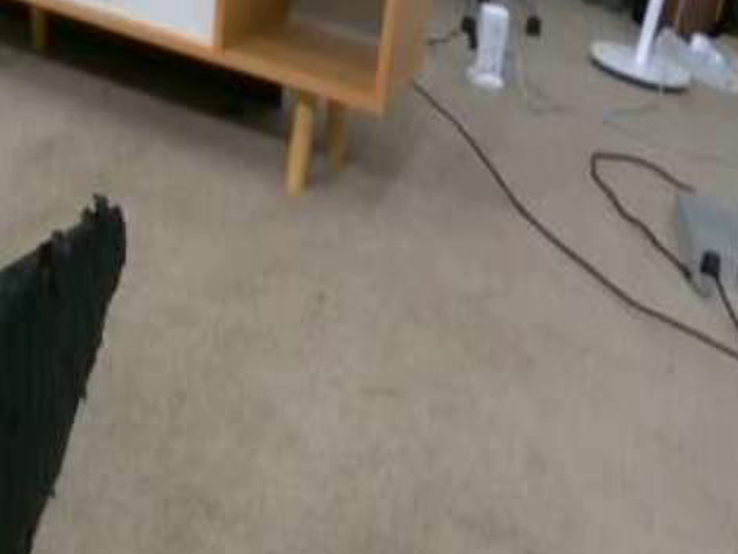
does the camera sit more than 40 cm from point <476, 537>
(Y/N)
Y.
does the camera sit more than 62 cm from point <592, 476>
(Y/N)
Y.
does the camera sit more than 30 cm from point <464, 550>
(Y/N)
Y.
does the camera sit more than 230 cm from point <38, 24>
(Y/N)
N.
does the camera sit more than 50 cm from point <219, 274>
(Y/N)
Y.
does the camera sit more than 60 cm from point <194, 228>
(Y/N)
Y.
